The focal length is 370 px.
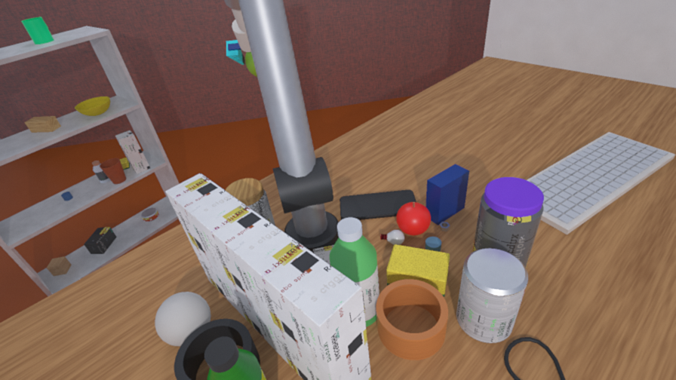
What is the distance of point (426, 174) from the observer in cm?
80.5

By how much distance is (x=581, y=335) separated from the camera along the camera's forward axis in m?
0.48

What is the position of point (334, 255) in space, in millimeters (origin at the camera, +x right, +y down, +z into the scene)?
(-4, 84, 465)

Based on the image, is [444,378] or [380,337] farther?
[380,337]

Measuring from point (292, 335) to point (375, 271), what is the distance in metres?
0.14

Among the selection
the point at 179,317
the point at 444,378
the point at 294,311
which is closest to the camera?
the point at 294,311

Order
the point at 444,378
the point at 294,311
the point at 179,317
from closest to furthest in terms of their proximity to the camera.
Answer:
the point at 294,311 → the point at 444,378 → the point at 179,317

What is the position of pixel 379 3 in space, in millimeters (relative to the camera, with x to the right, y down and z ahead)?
(288, -1309, 2567)

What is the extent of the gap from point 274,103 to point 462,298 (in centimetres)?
37.1

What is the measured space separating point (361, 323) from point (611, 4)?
3.860 feet

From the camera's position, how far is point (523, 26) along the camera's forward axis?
1.21m

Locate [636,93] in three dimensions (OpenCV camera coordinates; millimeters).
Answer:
(816, -265, 1002)

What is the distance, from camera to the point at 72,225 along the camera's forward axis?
82.25 inches

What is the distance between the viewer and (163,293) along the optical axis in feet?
2.02

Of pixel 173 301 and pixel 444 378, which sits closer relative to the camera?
pixel 444 378

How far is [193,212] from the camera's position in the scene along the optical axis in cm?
46.4

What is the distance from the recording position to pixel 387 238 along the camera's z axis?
640 millimetres

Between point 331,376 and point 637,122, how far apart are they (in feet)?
3.14

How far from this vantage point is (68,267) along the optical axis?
177.7cm

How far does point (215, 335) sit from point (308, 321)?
24.3 cm

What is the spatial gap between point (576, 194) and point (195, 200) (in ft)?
2.16

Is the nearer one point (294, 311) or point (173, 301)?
point (294, 311)

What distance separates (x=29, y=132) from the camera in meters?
1.55
